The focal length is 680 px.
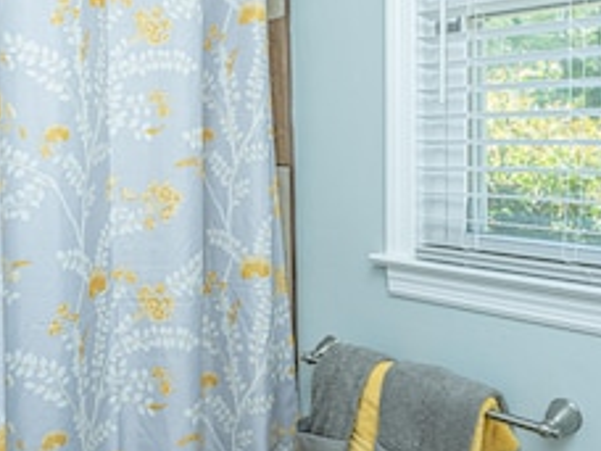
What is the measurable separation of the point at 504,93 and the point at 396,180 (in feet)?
0.83

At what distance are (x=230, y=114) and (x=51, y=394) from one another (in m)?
0.62

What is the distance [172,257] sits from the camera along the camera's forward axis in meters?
1.30

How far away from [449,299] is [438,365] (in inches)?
4.9

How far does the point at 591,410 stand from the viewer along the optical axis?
1149 millimetres

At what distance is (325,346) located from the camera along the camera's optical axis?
1437 millimetres

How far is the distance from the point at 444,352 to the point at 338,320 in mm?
245

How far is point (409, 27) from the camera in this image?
4.19ft

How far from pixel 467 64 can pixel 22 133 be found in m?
0.78

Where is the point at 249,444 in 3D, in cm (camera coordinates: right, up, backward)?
(-12, -42, -144)

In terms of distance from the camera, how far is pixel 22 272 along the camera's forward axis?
42.1 inches

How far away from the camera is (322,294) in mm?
1499

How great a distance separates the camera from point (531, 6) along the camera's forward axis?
114 cm

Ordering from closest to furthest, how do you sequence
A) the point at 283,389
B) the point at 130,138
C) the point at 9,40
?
the point at 9,40 → the point at 130,138 → the point at 283,389

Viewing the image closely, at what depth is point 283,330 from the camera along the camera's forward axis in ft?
4.88

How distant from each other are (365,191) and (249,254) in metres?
0.27

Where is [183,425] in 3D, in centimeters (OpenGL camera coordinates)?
(-24, -37, -135)

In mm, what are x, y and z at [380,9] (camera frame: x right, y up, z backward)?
(151, 426, -1297)

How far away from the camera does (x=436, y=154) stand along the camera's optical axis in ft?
4.28

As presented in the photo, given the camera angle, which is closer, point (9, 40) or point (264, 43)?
point (9, 40)

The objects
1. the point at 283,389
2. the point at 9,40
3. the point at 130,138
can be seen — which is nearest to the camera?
the point at 9,40

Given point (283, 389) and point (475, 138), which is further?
point (283, 389)

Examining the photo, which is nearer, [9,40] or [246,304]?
[9,40]
